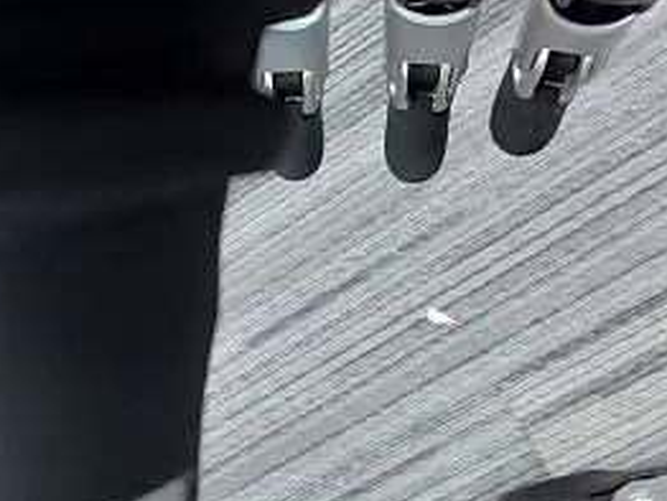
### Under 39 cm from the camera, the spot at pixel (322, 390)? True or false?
false

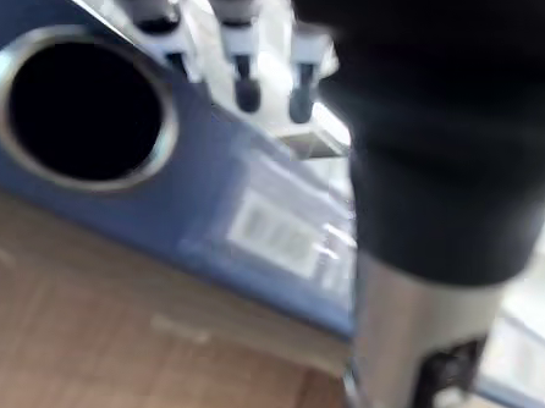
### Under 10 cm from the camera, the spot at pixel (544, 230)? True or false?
true

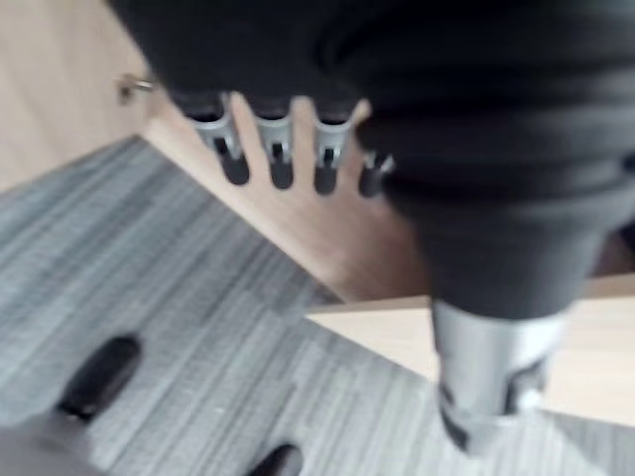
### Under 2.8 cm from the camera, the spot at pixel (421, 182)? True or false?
false

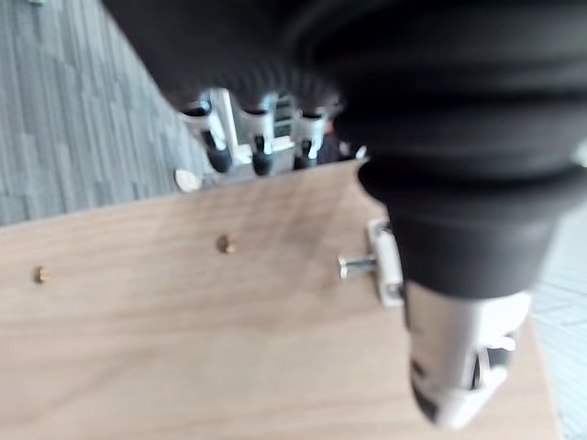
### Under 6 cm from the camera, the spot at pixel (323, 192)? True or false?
false

